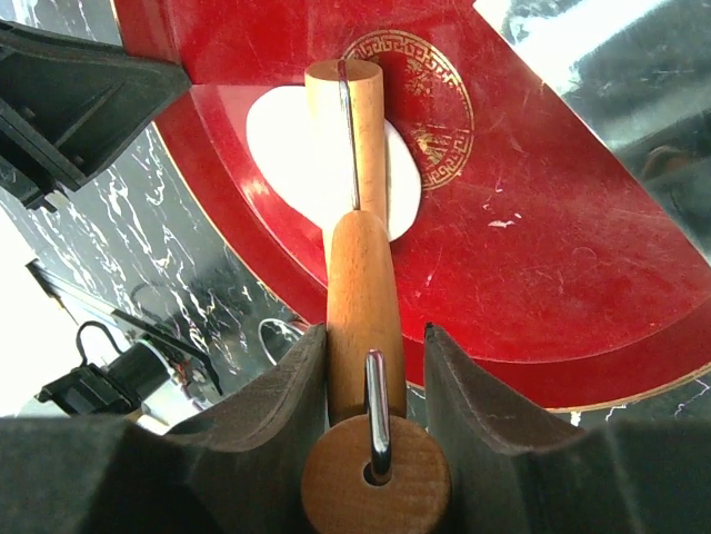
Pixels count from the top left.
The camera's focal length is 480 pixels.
[request] Kindly provide the distance between point 281,234 and the red plate at pixel 581,278. Report lengths in cm.
[reply] 18.5
[request] From the wooden roller at pixel 363,267, how far is the dough at pixel 287,146? Report lengths in cm.
[reply] 12.3
[request] So how far is point 139,215 from point 18,317? Report lengths in cm.
[reply] 49.9
[request] Judging by depth only, is the dough at pixel 287,146 nearer to the viewer than the red plate at pixel 581,278?
[reply] no
[request] Depth to the wooden roller at pixel 363,267, please. Report lengths in cm.
[reply] 15.9
[request] What is the true 3D distance from point 494,142 to point 709,120? Report lengths in cm.
[reply] 7.6
[request] depth from camera for point 494,142
Report lengths in cm.
[reply] 18.7
[request] Is point 709,120 or is point 108,172 the farther one from the camera?
[reply] point 108,172
